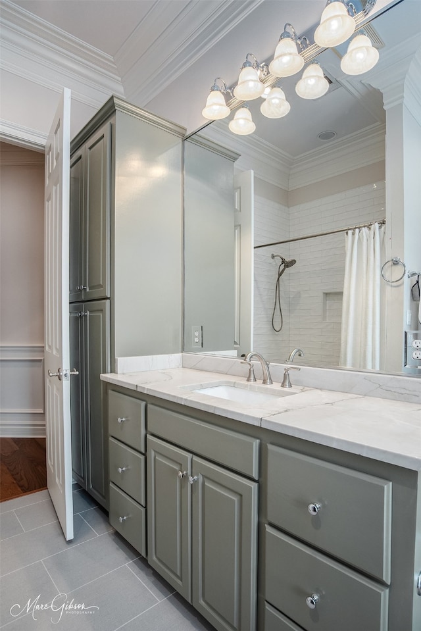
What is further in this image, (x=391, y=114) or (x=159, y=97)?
(x=159, y=97)

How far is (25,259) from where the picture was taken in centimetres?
360

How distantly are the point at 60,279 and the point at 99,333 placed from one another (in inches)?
15.1

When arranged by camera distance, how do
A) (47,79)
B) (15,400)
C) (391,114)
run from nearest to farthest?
(391,114) < (47,79) < (15,400)

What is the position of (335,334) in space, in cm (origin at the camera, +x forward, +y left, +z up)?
(144, -52, -8)

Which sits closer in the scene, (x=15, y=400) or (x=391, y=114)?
(x=391, y=114)

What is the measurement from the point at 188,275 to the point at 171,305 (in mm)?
228

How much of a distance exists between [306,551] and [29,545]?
155 cm

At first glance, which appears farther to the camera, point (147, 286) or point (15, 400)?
point (15, 400)

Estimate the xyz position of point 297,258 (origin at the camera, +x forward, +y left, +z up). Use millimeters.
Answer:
(1571, -394, 259)

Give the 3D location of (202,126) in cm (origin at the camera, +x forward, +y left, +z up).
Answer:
(211, 5, 115)

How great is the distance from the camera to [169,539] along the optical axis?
4.54ft

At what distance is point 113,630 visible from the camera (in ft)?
4.16

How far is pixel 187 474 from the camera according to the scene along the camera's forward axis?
1.28m

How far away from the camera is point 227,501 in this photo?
1118 millimetres

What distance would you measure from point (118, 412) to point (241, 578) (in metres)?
0.92

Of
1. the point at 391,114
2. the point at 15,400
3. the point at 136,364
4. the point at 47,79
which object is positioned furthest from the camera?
the point at 15,400

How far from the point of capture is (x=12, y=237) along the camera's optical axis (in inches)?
141

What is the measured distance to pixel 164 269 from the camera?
2.12 m

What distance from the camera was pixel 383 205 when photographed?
129cm

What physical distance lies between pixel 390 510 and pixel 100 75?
120 inches

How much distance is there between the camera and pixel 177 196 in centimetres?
221

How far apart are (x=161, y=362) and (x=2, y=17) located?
88.6 inches
